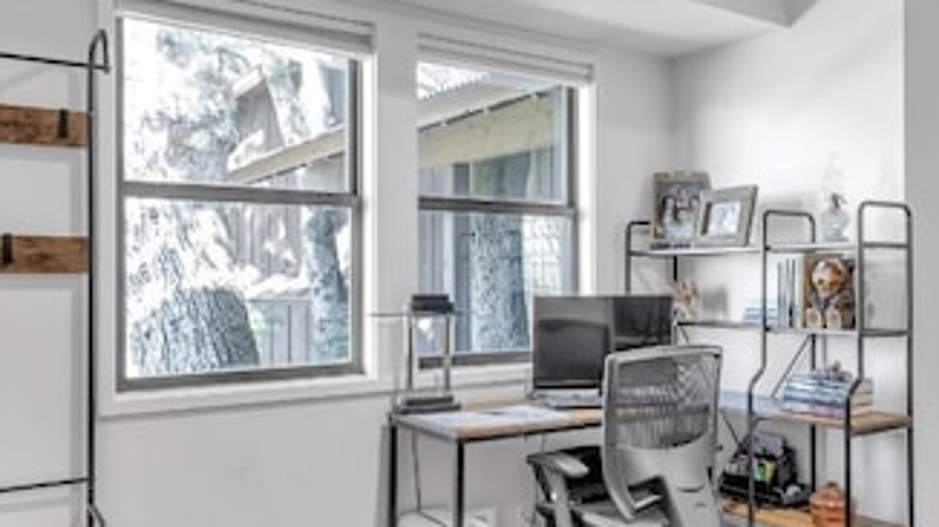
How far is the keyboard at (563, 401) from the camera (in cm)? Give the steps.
Edges: (532, 400), (601, 399)
Physical size ≈ 25.9 cm
Size in pixels = √((601 − 532)² + (400 − 399)²) = 69 px
Focal length ≈ 910 px
Distance = focal length × physical size / size in pixels = 910 × 25.9 / 69 = 341.6 cm
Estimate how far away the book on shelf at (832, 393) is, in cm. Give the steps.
Edges: (779, 392), (874, 391)
Physical size ≈ 32.8 cm
Size in pixels = √((874 − 779)² + (392 − 391)²) = 95 px
Distance = focal length × physical size / size in pixels = 910 × 32.8 / 95 = 314.2 cm
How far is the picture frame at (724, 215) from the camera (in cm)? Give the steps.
Edges: (728, 186), (728, 246)
Physical size ≈ 23.8 cm
Size in pixels = 246 − 186 = 60 px
Distance = focal length × physical size / size in pixels = 910 × 23.8 / 60 = 361.0 cm
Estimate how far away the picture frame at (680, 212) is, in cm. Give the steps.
Edges: (680, 170), (680, 245)
Physical size ≈ 31.9 cm
Size in pixels = 245 − 170 = 75 px
Distance = focal length × physical size / size in pixels = 910 × 31.9 / 75 = 387.1 cm
